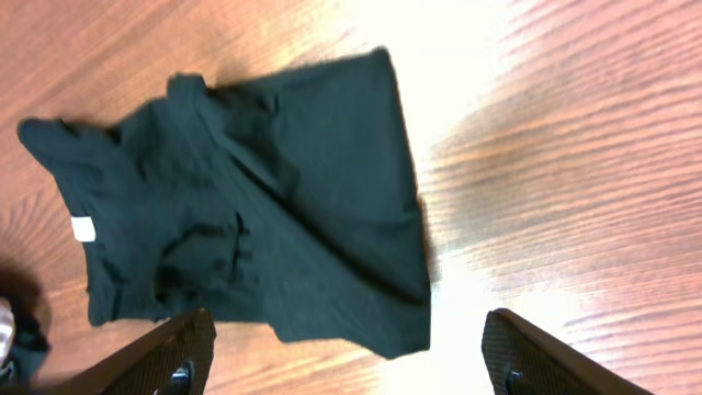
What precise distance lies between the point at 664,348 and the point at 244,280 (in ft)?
1.20

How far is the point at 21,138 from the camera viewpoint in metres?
0.35

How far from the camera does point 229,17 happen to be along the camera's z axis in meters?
0.31

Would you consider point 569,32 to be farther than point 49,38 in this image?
No

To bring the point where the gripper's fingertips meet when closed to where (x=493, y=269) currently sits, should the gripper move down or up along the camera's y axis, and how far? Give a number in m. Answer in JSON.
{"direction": "down", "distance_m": 0.027}

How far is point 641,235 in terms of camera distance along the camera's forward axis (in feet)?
0.85

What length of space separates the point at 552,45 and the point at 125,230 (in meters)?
0.44

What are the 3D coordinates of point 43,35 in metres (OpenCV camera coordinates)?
(-0.323, -0.170, 0.375)

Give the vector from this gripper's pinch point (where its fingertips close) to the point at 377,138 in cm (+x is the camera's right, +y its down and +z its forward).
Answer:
(2.5, -8.2, 19.8)

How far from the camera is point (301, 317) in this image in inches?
13.82

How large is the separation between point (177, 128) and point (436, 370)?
338 millimetres

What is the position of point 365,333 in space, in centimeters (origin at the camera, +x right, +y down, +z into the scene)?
(1.6, 12.3, 31.9)

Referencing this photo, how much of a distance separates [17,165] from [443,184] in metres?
0.51

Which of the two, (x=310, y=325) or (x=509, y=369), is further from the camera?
(x=310, y=325)

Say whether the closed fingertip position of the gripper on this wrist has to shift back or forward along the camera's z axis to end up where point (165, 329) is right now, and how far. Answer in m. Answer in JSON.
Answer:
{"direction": "back", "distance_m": 0.019}

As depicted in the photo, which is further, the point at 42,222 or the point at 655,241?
the point at 42,222

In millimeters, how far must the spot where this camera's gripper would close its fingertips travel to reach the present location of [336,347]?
299

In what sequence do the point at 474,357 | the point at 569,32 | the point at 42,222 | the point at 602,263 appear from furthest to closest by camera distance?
the point at 42,222, the point at 474,357, the point at 602,263, the point at 569,32

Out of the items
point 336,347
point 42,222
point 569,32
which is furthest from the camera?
point 42,222

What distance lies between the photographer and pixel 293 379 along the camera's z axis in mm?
396

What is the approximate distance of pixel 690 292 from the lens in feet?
0.85

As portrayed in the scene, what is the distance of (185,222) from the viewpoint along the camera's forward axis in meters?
0.37

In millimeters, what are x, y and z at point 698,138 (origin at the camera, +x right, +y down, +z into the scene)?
(234, -38, 235)

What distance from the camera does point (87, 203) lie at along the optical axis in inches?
15.64

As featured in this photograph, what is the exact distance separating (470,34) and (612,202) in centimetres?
16.2

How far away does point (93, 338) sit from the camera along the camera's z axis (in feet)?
1.59

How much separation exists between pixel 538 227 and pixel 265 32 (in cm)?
27.6
